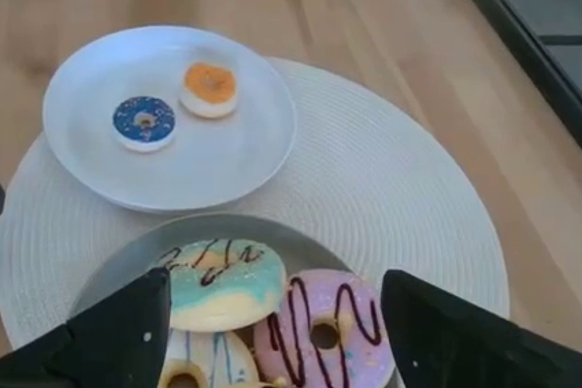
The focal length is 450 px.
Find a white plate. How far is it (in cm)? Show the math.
Position in the image: (249, 143)
Endpoints: (43, 118), (296, 118)
Apparent span = 296 − 43 = 253 px
Real span ≈ 19.6 cm
Depth = focal length × real span ÷ apparent span = 450 × 19.6 ÷ 253 = 34.9 cm
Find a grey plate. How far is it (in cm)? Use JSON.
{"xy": [115, 269], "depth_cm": 27.1}
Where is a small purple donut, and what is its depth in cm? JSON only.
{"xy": [143, 119], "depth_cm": 34.2}
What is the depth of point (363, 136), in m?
0.383
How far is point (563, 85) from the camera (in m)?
0.435
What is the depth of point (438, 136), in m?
0.398
